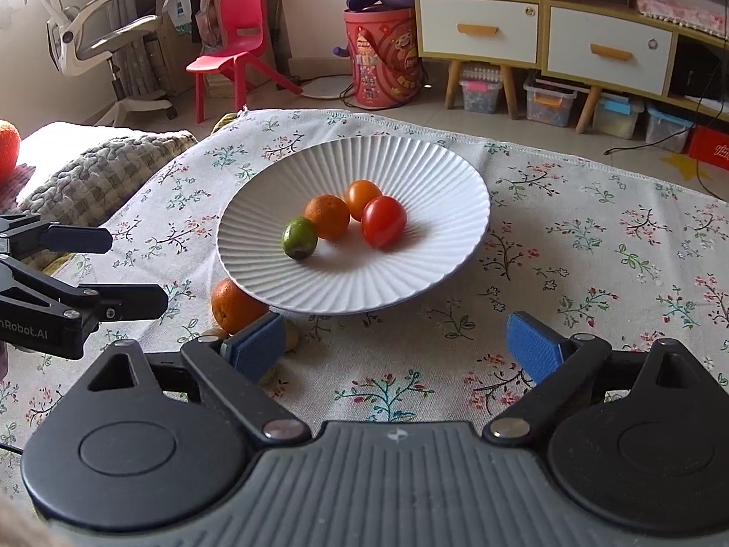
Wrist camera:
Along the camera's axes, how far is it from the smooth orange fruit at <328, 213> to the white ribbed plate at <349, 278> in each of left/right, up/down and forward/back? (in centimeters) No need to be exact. Right: 2 cm, down: 5 cm, back: 3 cm.
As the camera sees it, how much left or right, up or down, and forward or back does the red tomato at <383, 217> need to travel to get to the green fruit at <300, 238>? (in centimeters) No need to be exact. Left: 6 cm, down: 1 cm, back: 1 cm.
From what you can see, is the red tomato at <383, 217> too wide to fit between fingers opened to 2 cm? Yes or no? Yes.
